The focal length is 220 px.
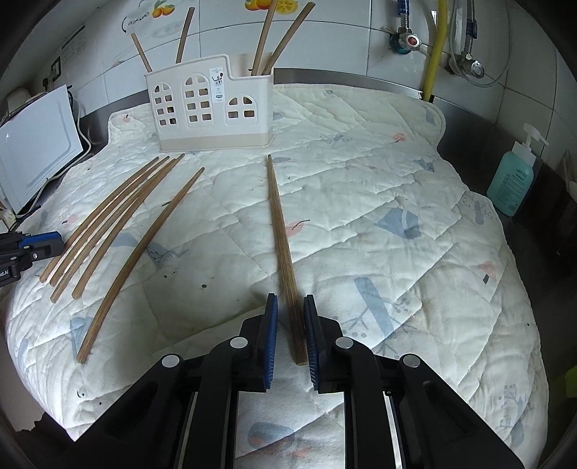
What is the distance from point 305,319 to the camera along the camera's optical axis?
0.103m

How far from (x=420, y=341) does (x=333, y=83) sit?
16.03 inches

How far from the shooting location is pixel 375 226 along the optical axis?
0.177 metres

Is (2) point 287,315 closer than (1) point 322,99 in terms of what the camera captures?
Yes

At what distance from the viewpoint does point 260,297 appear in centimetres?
13.3

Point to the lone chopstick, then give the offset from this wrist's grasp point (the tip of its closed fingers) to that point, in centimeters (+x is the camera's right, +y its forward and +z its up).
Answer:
(281, 231), offset (-0.6, 3.8, 4.7)

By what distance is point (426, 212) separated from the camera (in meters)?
0.193

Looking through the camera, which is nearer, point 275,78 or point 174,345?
point 174,345

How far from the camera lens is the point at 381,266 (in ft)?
0.485

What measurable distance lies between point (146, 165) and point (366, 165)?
1.034 feet

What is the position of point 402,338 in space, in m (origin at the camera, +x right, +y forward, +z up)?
(0.069, 0.111, -0.056)

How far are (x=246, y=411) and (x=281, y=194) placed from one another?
0.180m

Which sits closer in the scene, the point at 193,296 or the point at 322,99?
the point at 193,296

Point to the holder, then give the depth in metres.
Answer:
(213, 108), 0.249 metres

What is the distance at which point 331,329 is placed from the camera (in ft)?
0.295

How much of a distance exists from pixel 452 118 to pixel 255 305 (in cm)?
47.6

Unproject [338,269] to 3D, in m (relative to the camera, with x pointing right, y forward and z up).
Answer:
(0.034, 0.146, -0.016)

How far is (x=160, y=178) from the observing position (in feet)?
0.764

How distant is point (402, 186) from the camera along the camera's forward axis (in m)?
0.229
